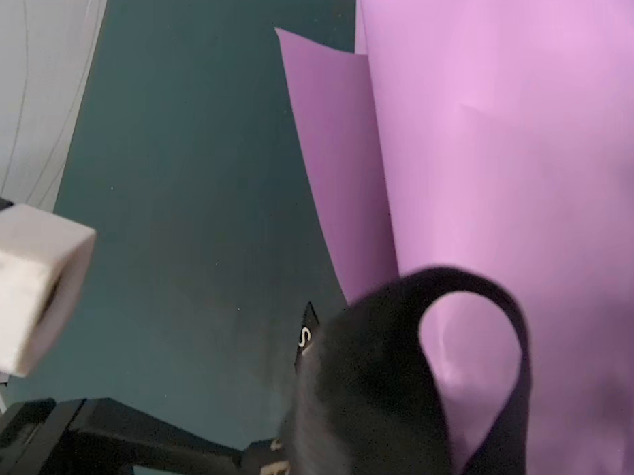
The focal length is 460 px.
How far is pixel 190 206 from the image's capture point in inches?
13.97

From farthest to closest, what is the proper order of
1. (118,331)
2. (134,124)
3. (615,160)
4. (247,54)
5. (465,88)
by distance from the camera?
(134,124) → (118,331) → (247,54) → (465,88) → (615,160)

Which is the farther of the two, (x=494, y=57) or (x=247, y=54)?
(x=247, y=54)

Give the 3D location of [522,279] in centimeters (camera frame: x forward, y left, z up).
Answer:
(11.8, -5.5, -1.0)

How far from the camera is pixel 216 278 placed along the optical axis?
12.48 inches

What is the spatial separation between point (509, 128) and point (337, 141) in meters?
0.055

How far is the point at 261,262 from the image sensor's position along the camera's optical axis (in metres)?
0.286

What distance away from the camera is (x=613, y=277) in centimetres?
10.6

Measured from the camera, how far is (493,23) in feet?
0.387

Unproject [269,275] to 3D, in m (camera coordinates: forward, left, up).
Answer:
(0.278, 0.027, -0.021)

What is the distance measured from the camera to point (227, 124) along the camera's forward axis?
1.104ft

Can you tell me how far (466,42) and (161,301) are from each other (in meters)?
0.305

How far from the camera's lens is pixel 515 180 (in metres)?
0.117

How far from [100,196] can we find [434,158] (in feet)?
1.416

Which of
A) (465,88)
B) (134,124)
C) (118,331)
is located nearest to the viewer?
(465,88)

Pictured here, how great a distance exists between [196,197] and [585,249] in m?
0.290

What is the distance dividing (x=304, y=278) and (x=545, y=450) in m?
0.155

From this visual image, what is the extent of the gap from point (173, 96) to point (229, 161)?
0.386ft

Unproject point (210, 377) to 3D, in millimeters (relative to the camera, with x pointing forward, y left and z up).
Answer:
(306, 69, -85)

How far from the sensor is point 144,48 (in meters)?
0.464

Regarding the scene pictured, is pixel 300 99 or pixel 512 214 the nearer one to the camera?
pixel 512 214

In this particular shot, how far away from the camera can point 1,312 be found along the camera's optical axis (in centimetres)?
9.8

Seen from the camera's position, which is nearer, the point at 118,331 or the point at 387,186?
the point at 387,186
